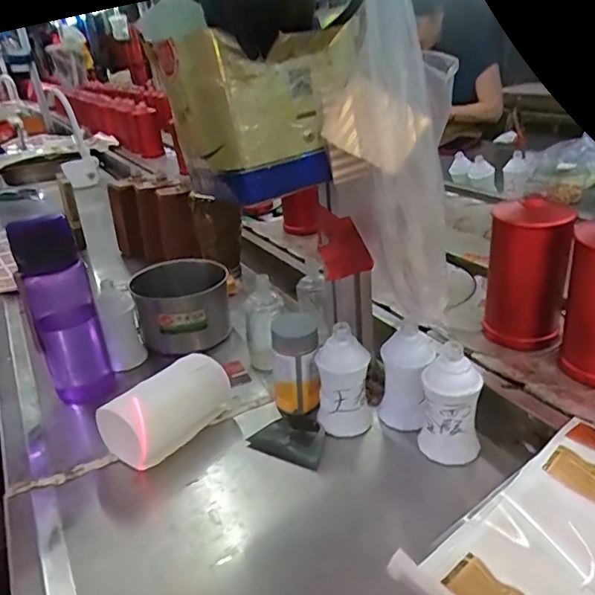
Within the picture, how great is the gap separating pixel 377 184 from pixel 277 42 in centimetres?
14.3

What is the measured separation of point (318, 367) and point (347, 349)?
0.042 meters

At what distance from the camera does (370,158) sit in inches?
18.23

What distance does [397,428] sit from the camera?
0.568 metres

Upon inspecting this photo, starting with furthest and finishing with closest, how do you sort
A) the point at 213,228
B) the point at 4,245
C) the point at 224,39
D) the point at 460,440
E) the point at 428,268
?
the point at 4,245 > the point at 213,228 > the point at 460,440 > the point at 428,268 > the point at 224,39

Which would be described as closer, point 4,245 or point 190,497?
point 190,497

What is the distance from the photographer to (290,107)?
16.97 inches

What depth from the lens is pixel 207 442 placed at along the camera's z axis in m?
0.574

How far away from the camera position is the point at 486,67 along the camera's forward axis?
5.961 ft

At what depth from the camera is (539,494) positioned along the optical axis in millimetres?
388

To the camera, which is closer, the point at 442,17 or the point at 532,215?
the point at 532,215

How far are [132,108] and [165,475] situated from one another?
1618 mm

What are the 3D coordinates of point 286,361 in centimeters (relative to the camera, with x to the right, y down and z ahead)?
(-1.2, 6.9, 56.3)

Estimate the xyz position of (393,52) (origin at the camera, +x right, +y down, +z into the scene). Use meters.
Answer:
(0.078, -0.197, 0.423)

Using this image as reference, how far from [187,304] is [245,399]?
0.527 ft

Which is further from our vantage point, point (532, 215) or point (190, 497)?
point (532, 215)

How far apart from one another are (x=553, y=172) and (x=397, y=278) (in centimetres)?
94.0

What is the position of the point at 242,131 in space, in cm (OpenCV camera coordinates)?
(-4.4, -13.3, 42.1)

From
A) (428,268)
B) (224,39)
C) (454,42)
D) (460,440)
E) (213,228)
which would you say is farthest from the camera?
(454,42)

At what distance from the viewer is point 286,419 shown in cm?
57.9

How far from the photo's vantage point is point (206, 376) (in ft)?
1.905

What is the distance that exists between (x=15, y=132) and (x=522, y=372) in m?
2.239

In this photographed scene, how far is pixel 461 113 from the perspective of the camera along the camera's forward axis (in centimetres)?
194.2
